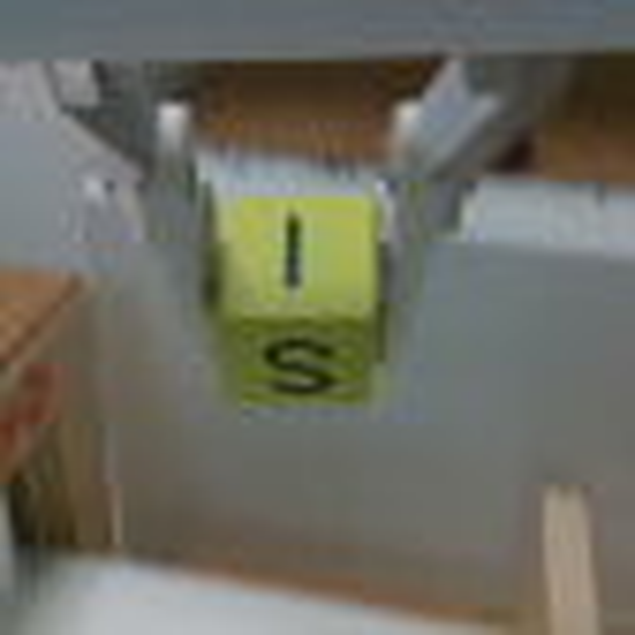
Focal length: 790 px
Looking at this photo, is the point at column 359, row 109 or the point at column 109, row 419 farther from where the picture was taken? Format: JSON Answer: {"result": "point at column 359, row 109"}
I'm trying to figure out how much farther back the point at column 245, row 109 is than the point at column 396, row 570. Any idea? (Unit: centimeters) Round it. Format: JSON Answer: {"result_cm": 7}
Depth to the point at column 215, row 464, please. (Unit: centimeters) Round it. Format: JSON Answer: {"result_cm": 39}
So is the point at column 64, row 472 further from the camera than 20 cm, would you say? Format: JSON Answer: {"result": true}
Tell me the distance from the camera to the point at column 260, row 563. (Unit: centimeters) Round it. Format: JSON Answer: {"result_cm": 41}
